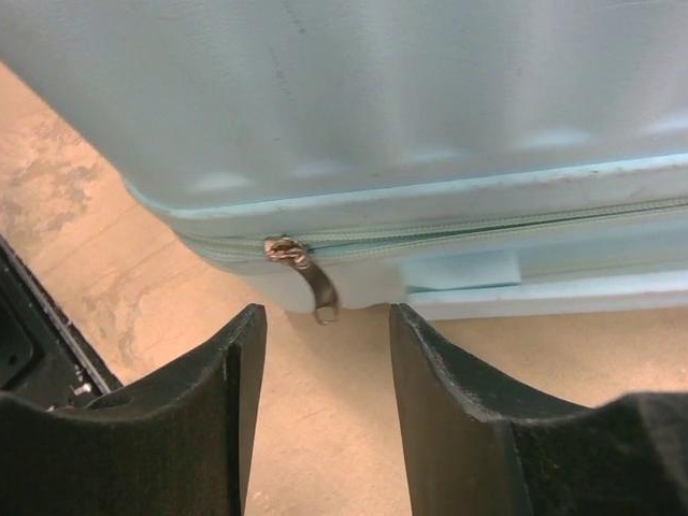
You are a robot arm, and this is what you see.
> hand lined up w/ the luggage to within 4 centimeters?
no
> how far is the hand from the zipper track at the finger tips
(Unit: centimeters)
2.4
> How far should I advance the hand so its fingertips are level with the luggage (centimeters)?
1.8
